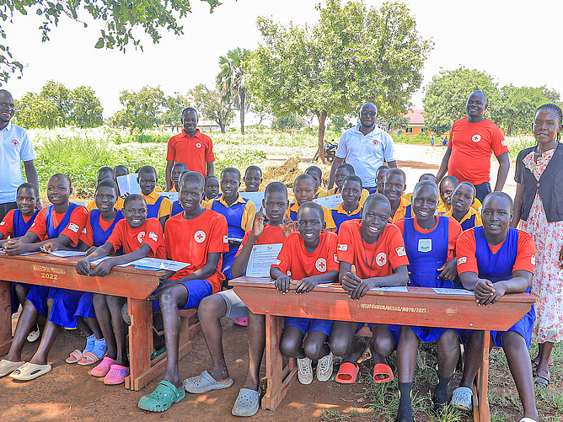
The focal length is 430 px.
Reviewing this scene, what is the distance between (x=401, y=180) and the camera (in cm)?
415

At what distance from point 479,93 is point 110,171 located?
14.4 feet

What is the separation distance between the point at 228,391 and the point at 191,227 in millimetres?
1306

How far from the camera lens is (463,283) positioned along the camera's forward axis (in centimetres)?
282

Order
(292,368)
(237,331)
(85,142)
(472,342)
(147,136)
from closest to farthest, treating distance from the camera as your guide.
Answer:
(472,342)
(292,368)
(237,331)
(85,142)
(147,136)

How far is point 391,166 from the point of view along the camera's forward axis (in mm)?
5390

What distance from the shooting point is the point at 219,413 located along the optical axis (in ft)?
9.49

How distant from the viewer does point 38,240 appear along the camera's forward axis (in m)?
3.82

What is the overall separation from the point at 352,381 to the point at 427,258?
108cm

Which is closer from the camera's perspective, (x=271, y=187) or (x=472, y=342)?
(x=472, y=342)

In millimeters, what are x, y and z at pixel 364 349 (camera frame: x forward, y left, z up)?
(3402, -656, -1093)

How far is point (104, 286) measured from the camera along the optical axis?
3.17 meters

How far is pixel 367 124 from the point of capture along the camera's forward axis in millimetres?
5333

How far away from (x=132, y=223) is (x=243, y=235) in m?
1.18

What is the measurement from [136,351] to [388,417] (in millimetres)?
1834

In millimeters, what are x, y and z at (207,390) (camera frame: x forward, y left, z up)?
(3138, 540, -1313)

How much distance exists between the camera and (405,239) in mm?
3232

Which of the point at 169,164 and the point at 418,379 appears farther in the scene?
the point at 169,164

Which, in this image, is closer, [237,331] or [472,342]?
[472,342]

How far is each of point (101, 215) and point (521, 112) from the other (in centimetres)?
4916

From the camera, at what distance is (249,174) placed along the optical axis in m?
4.72

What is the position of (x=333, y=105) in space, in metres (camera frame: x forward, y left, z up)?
(16.50, -1.99, 4.04)

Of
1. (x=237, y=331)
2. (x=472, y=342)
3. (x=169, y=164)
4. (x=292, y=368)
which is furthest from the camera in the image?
(x=169, y=164)
